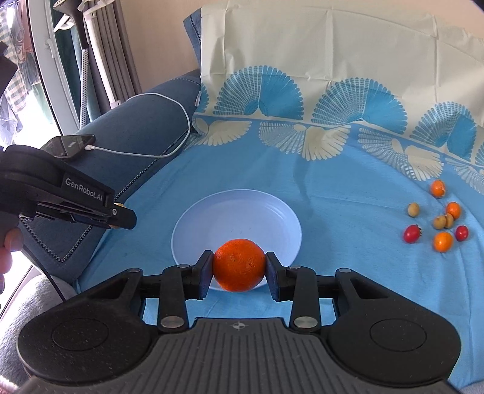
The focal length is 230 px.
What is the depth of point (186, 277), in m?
0.094
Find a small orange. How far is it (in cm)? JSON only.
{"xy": [239, 262], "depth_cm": 11.9}
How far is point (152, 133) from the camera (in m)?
0.474
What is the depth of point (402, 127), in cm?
43.6
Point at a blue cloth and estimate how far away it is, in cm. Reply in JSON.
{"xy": [350, 200], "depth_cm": 38.2}
